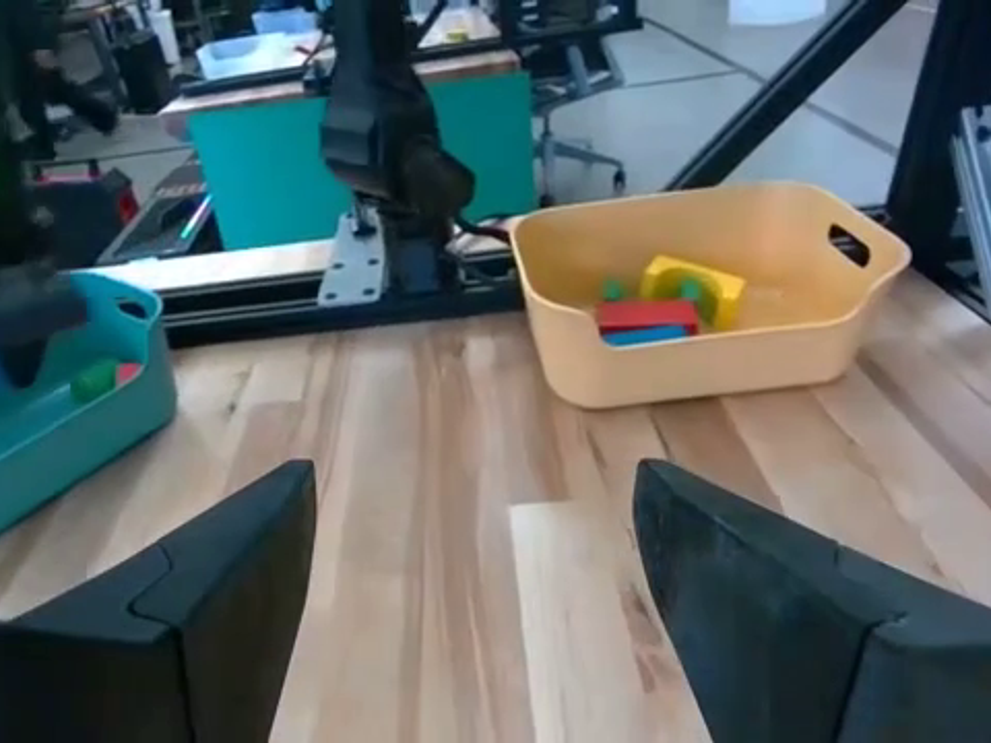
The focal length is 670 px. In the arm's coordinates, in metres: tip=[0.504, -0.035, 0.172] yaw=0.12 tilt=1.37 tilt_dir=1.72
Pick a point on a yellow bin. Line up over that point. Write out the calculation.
Yellow bin: at (727, 356)
Spot straight below the gripper: below the picture
Error right in the picture ≈ 0.141 m
Error up in the picture ≈ 0.241 m
Picture right, in the arm's axes = (cos(yaw), sin(yaw)) = (cos(0.12), sin(0.12)) = (0.993, 0.120)
Picture up, in the arm's axes = (-sin(yaw), cos(yaw)) = (-0.120, 0.993)
Move = error right × picture right + error up × picture up = 0.141 × (0.993, 0.120) + 0.241 × (-0.120, 0.993) = (0.111, 0.256) m
New position = tip + move = (0.504, -0.035) + (0.111, 0.256) = (0.615, 0.221) m
Length of the move = √(0.111² + 0.256²) = 0.279 m
Already lined up (within 0.02 m)? 0.279 ≥ 0.02, so no
